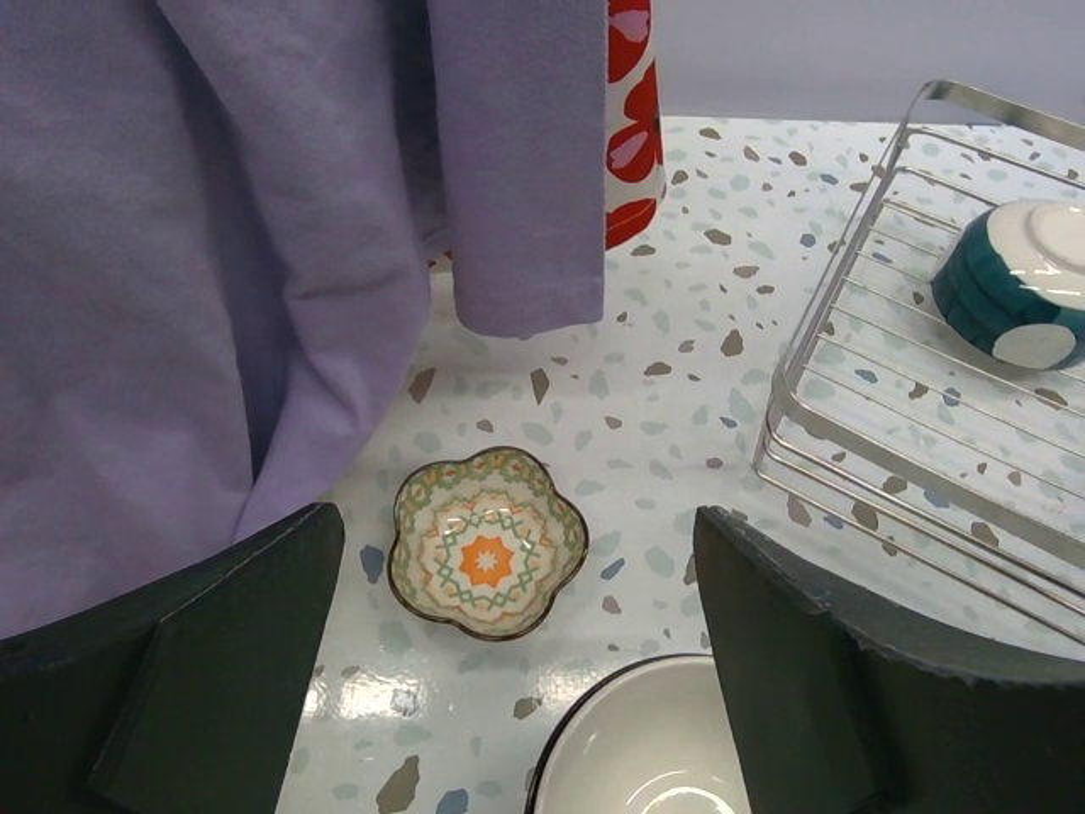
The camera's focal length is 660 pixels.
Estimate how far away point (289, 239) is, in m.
0.227
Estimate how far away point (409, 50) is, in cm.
21.7
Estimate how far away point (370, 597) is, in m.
0.345
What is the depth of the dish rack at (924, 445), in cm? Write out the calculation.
Physical size ≈ 30.0 cm
Opposite edges: (919, 94), (919, 562)
Size in pixels = 562 - 94 = 468 px
Depth = focal length * physical size / size in pixels = 660 * 30.0 / 468 = 42.3 cm
